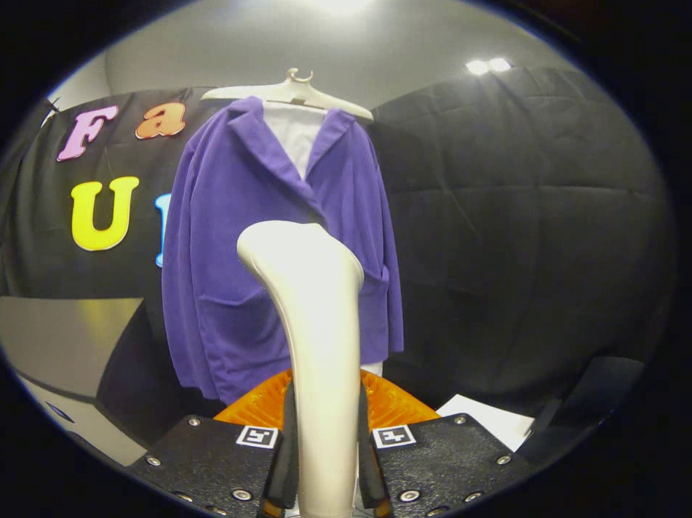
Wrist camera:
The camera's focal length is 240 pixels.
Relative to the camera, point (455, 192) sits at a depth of 71.4 centimeters.
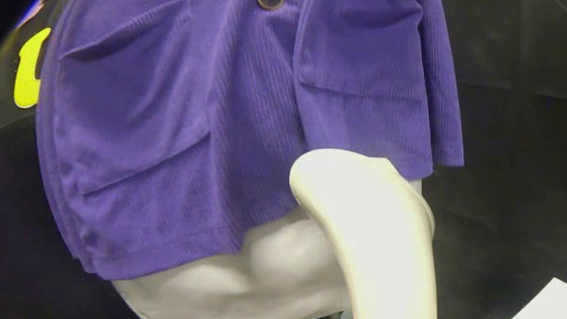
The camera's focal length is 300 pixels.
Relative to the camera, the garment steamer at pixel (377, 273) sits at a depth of 10.5 centimeters.
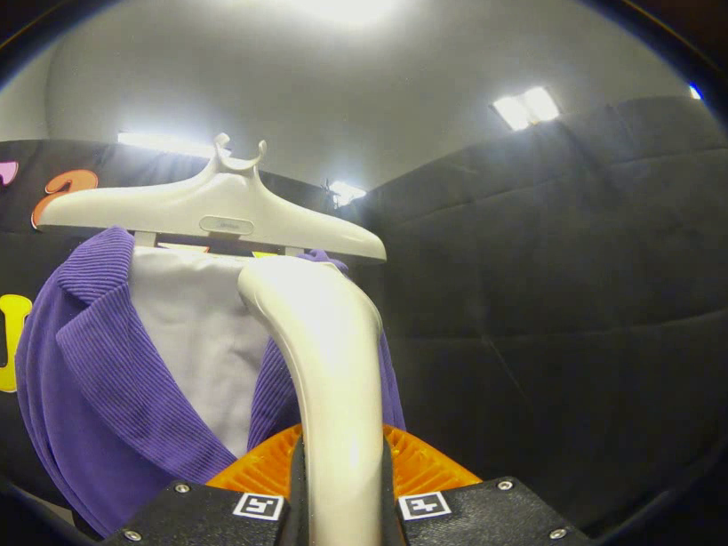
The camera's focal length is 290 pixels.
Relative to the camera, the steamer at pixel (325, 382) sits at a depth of 10.7 centimeters.
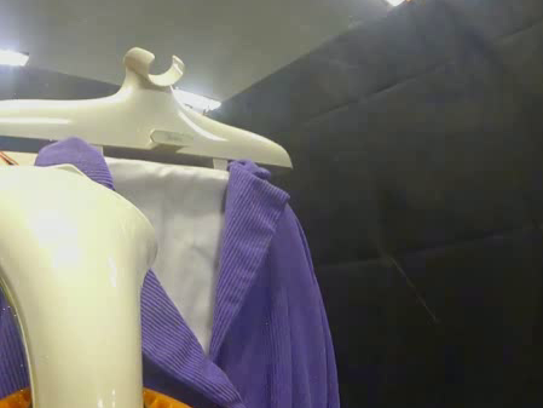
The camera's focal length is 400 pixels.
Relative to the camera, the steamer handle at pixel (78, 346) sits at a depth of 9.7 centimeters.
